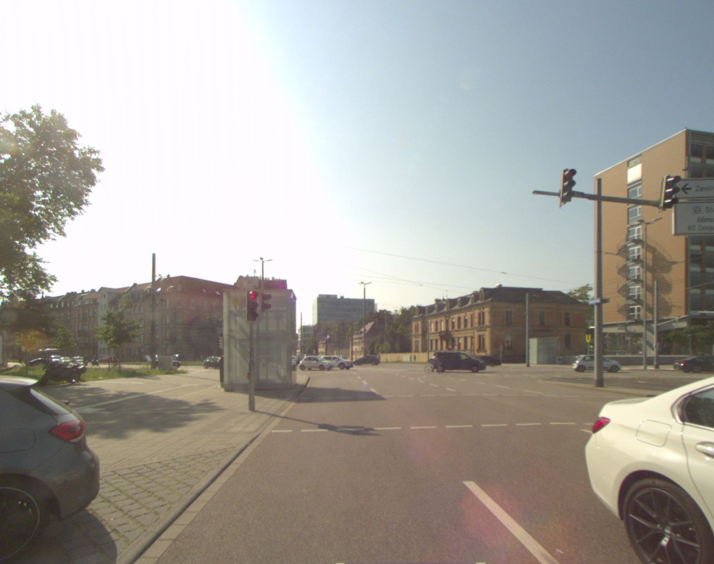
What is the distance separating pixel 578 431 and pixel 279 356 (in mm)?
17422

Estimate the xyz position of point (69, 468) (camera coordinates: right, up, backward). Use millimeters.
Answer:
(-2365, -1514, -3106)

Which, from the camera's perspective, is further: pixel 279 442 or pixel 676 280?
pixel 676 280

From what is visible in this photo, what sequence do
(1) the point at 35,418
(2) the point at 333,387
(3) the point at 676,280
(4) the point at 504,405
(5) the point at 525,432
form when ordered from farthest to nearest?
(3) the point at 676,280 > (2) the point at 333,387 > (4) the point at 504,405 > (5) the point at 525,432 > (1) the point at 35,418

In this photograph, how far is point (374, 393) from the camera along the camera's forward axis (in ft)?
53.3

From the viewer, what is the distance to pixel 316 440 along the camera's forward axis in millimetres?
7482

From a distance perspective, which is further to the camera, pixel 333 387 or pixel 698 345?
pixel 698 345

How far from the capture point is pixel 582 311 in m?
79.5

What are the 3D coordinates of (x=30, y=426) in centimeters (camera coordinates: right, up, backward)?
(-262, -115, -308)

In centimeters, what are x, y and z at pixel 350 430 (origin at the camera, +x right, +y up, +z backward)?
(-14, -318, -852)

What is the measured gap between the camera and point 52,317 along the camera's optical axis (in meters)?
20.4

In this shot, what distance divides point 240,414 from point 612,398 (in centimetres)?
961

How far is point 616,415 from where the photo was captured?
3.37m

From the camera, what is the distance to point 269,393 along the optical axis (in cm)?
1581

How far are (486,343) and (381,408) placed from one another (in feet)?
222

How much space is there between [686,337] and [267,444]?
82714mm

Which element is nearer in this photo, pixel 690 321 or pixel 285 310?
pixel 285 310

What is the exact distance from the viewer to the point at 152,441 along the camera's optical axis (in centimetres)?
761

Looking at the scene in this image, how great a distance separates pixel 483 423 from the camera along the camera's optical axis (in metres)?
9.01

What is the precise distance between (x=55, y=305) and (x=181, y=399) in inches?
439

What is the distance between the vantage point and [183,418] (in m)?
10.2

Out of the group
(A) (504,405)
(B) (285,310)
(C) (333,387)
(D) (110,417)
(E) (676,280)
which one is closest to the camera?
(D) (110,417)

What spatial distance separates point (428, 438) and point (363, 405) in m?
4.98
